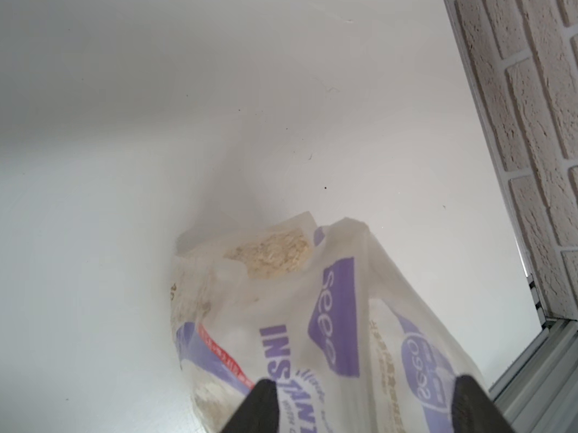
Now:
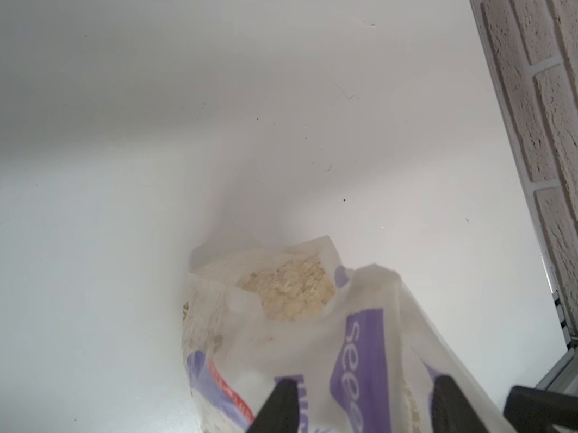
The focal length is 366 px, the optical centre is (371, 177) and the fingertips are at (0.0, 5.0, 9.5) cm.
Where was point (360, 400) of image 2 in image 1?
[333, 336]
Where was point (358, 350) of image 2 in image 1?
[332, 294]
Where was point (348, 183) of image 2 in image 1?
[329, 172]
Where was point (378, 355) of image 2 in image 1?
[349, 296]
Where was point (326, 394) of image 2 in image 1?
[305, 337]
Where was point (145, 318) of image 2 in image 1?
[134, 300]
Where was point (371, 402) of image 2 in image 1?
[342, 337]
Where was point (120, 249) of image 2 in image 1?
[107, 235]
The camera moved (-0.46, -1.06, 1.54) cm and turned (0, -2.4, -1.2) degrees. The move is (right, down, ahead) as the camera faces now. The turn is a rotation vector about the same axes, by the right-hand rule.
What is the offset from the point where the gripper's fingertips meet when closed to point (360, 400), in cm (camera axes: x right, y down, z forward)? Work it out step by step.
Match in image 1: (333, 336)
Lens distortion: small
Corrected for the turn = (333, 336) rotated by (0, 2.4, 1.2) degrees = (345, 335)
Shift in y = 335 - 400 = -65 px
Pixels from centre = 335 - 177 = 158 px
Depth = (focal length · move down - pixels from centre · move ahead) / shift = (366 · (-1.06) - 158 · 1.54) / (-65) = (-387.96 - 243.32) / (-65) = -631.28 / (-65) = 9.7 cm
Right of the camera ≈ -0.3 cm
Down from the camera ≈ 5.5 cm
From the fingertips = (right, down, depth) - fingertips = (-0.3, 5.5, 9.7) - (0.0, 5.0, 9.5) = (-0.3, 0.5, 0.2) cm
Between the fingers? yes
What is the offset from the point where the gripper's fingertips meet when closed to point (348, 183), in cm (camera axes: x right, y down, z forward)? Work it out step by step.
Match in image 1: (329, 172)
Lens distortion: small
Corrected for the turn = (329, 172) rotated by (0, 2.4, 1.2) degrees = (345, 171)
Shift in y = 171 - 183 = -12 px
Pixels from centre = 171 - 177 = -6 px
Depth = (focal length · move down - pixels from centre · move ahead) / shift = (366 · (-1.06) - (-6) · 1.54) / (-12) = (-387.96 - (-9.24)) / (-12) = -378.72 / (-12) = 31.6 cm
Right of the camera = (x - centre x) · depth / focal length = (348 - 371) · 31.6 / 366 = -2.0 cm
Down from the camera = (y - centre y) · depth / focal length = (183 - 177) · 31.6 / 366 = 0.5 cm
From the fingertips = (right, down, depth) - fingertips = (-2.0, 0.5, 31.6) - (0.0, 5.0, 9.5) = (-2.0, -4.5, 22.1) cm
Between the fingers? no
